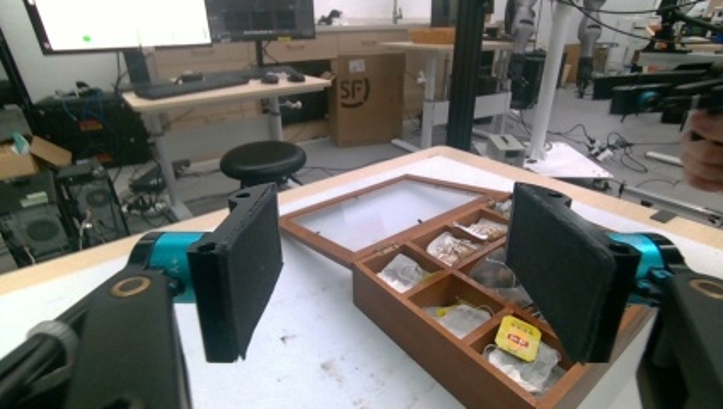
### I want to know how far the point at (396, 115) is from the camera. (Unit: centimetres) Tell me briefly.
283 centimeters from the camera.

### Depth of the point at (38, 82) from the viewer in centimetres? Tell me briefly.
242 centimeters, roughly.

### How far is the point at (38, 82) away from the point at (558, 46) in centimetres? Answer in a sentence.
My estimate is 327 centimeters.

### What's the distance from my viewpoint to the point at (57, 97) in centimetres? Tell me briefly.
Estimated at 230 centimeters.

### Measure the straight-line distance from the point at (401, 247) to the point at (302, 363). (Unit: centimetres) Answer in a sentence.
My estimate is 14 centimeters.

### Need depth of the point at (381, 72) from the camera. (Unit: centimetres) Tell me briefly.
Depth: 265 centimeters.

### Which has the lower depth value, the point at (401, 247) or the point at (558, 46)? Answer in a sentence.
The point at (401, 247) is in front.

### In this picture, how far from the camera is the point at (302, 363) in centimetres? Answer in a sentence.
The depth is 31 centimeters.

